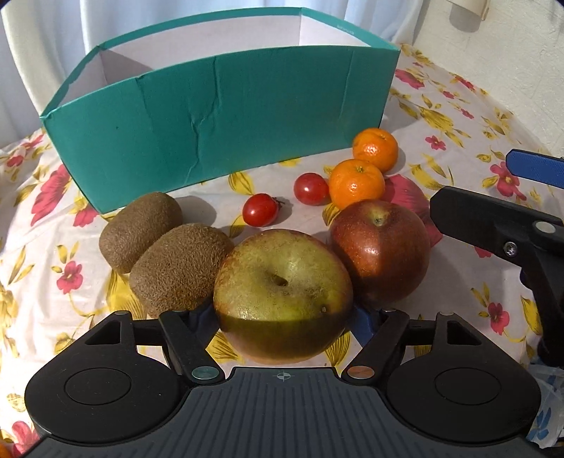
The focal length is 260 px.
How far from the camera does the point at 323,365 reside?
146 millimetres

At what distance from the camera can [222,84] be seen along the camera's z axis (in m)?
0.15

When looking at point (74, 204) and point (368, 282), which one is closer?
point (368, 282)

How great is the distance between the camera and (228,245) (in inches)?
6.04

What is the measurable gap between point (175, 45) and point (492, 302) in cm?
45.4

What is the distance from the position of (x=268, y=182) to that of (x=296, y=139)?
0.151ft

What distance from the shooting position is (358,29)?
0.694 ft

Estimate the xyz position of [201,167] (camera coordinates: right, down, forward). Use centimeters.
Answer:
(-6.6, -5.4, 20.5)

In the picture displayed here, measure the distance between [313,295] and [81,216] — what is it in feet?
0.74

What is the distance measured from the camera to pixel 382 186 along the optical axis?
0.18 m

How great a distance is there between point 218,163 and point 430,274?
19.4 centimetres

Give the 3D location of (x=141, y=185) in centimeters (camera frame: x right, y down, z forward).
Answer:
(-11.6, -3.8, 19.2)

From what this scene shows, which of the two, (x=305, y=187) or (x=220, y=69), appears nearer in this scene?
(x=220, y=69)

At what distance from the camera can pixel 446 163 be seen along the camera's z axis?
25.7 centimetres

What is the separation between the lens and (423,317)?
16.2 centimetres

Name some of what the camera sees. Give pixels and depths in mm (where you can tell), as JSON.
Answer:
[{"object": "flowered tablecloth", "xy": [53, 226]}, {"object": "green-yellow apple", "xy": [282, 292], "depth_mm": 105}, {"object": "teal box", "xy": [219, 116], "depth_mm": 172}, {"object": "red apple", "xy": [381, 250], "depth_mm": 133}]

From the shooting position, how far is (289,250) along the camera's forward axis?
11.5cm

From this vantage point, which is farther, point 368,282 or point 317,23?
point 317,23
